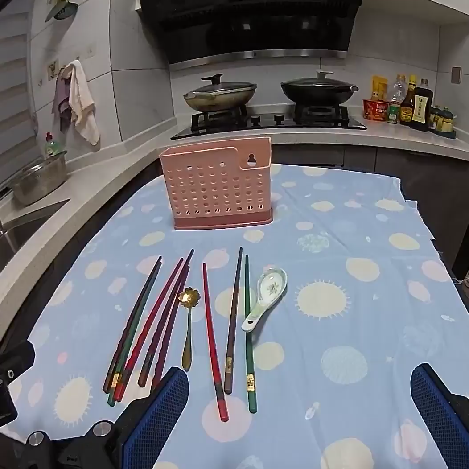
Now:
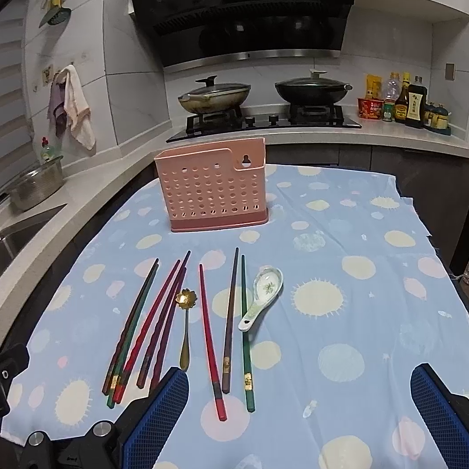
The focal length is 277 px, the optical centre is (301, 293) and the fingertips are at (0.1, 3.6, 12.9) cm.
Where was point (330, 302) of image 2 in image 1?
[333, 303]
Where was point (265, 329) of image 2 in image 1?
[269, 330]
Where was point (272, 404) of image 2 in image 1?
[274, 405]
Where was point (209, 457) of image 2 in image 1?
[209, 457]
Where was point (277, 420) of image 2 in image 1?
[279, 422]
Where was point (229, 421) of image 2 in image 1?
[231, 422]
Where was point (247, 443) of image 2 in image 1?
[248, 444]
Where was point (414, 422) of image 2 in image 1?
[416, 425]
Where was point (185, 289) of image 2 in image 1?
[188, 287]
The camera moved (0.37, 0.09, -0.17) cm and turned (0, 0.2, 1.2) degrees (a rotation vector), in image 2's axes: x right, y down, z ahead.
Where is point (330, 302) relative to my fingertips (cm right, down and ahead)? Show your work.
Match in image 1: (333, 303)
Lens distortion: small
With the camera's turn undone = (333, 303) rotated by (0, -0.2, -1.2) degrees = (332, 302)
Parallax in x = 332 - 330 = 2 px, too small to triangulate
Depth ≈ 34.3 cm
Right of the camera = (x - centre x) * depth / focal length = (330 - 301) * 34.3 / 277 = 3.6 cm
Down from the camera = (y - centre y) * depth / focal length = (302 - 293) * 34.3 / 277 = 1.1 cm
Offset = (right, down, depth) - fingertips = (3.6, 1.1, 34.3) - (0.1, 3.6, 12.9) = (3.5, -2.5, 21.4) cm
If I closed now, would that point be between the fingertips? no
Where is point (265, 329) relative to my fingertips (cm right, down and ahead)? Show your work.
Match in image 1: (269, 330)
Lens distortion: small
With the camera's turn undone = (269, 330) rotated by (0, -0.2, -1.2) degrees = (269, 331)
Parallax in x = 269 - 265 = 4 px, too small to triangulate
Depth ≈ 31.1 cm
Right of the camera ≈ -4.0 cm
Down from the camera ≈ 4.2 cm
Offset = (right, down, depth) - fingertips = (-4.0, 4.2, 31.1) - (0.1, 3.6, 12.9) = (-4.1, 0.6, 18.2) cm
If I closed now, would that point be between the fingertips? no
